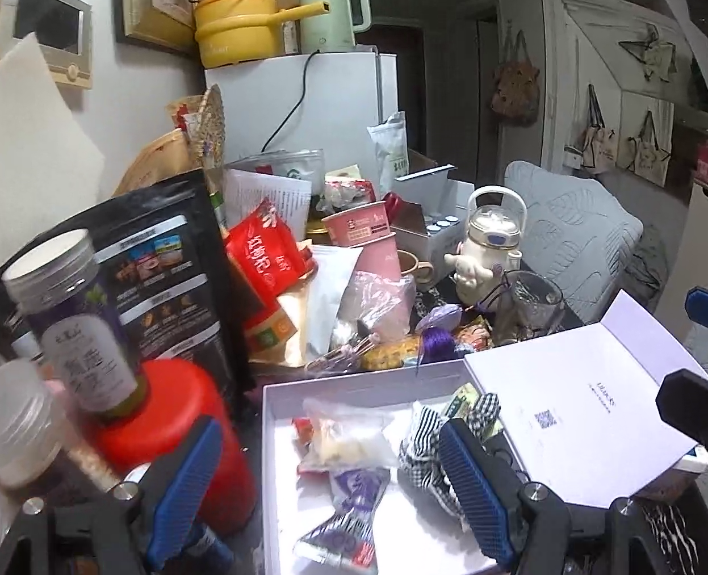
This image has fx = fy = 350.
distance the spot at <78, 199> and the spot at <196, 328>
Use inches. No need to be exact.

10 inches

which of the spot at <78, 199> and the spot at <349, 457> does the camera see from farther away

the spot at <78, 199>

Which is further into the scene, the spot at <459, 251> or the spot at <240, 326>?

the spot at <459, 251>

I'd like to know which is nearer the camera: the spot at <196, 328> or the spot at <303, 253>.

the spot at <196, 328>

